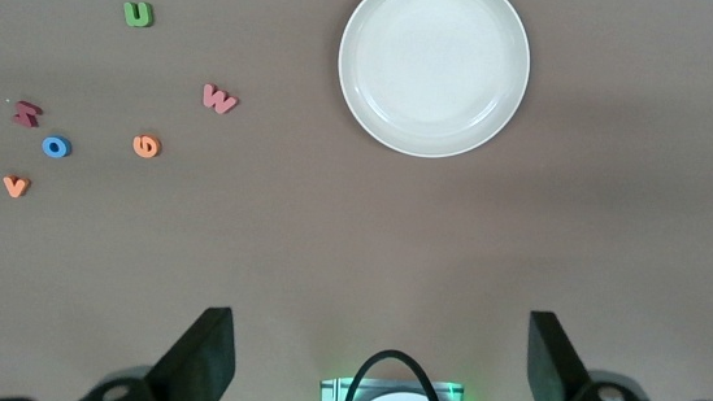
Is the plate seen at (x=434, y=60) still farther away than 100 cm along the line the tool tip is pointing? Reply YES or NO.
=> NO.
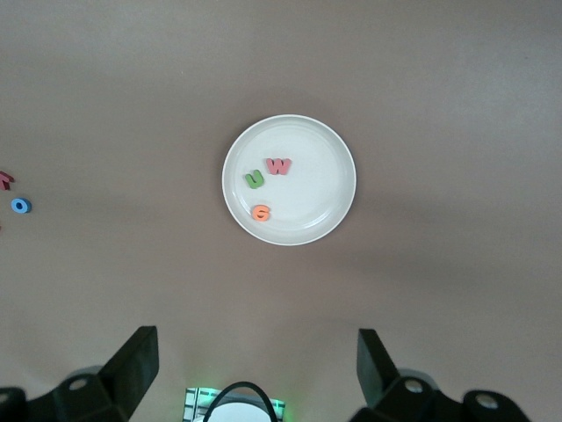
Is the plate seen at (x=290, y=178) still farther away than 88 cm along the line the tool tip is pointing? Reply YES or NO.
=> NO.
